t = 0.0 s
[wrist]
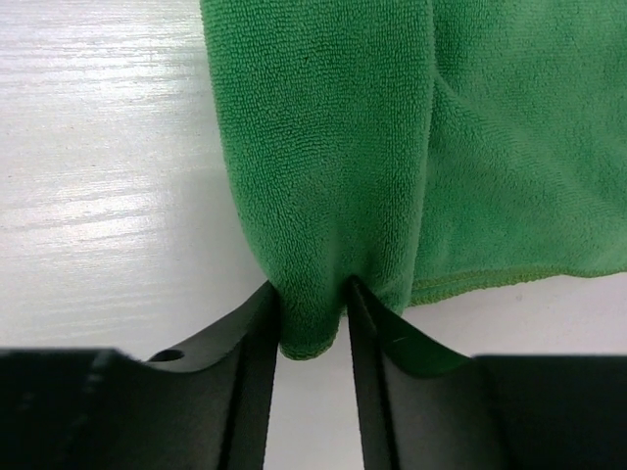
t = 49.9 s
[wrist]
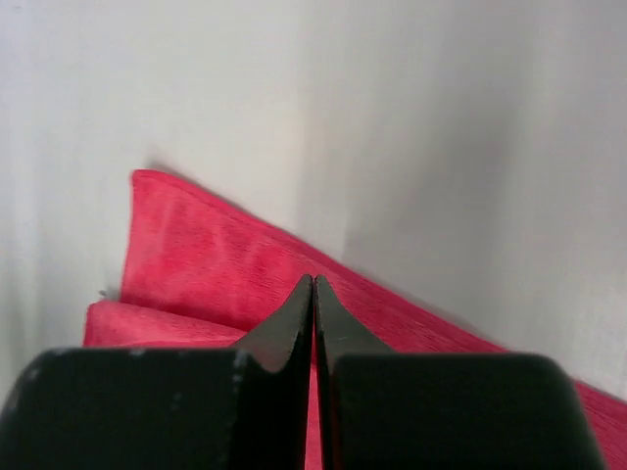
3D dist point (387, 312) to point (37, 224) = 28.0 centimeters.
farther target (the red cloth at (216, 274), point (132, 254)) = Point (132, 254).
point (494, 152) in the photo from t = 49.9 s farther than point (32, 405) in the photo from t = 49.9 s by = 10.1 centimeters.
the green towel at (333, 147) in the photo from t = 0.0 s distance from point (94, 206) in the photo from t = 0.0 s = 8.2 centimeters.
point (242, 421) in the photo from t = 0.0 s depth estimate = 6.7 centimeters.
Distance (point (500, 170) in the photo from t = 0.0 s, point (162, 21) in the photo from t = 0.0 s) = 12.4 centimeters.
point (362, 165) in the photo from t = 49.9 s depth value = 15.8 centimeters.
